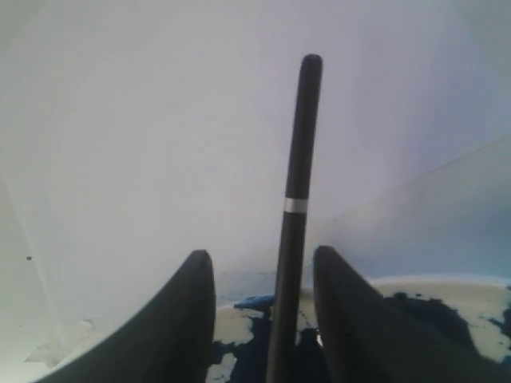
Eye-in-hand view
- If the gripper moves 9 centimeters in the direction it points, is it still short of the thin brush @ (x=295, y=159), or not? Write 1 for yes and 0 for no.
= 0
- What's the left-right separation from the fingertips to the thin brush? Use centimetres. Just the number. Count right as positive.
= 1.6
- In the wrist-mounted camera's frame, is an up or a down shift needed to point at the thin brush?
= up
